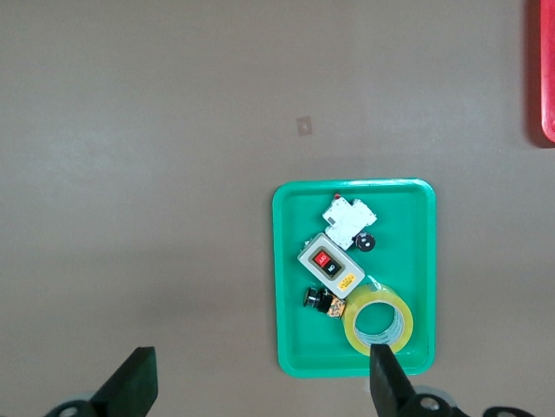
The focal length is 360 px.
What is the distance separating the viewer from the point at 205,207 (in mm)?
617

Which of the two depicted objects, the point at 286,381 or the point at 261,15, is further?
the point at 286,381

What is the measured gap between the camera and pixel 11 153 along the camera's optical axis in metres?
0.626

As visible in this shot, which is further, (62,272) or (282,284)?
(62,272)

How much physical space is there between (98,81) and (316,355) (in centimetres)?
59.2

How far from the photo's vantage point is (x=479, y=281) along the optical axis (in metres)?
0.606

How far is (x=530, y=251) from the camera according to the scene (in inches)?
23.53

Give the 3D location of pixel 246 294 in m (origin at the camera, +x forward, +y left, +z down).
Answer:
(0.626, 0.054, 0.150)

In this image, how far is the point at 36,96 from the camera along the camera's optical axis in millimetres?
616

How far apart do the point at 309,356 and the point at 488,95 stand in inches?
20.86

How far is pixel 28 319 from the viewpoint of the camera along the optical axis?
25.51 inches

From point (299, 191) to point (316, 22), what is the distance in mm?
273

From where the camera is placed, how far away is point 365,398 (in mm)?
631

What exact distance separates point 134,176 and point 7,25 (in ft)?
1.035

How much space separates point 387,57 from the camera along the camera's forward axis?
1.917 ft

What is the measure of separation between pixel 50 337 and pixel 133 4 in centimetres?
59.0

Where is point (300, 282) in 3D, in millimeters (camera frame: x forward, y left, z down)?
(616, -39, 127)

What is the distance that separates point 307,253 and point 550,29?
52.6 centimetres

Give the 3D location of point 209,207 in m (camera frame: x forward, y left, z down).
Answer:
(0.617, 0.114, -0.002)

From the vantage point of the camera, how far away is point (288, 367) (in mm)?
601

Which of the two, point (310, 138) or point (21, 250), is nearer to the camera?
point (310, 138)
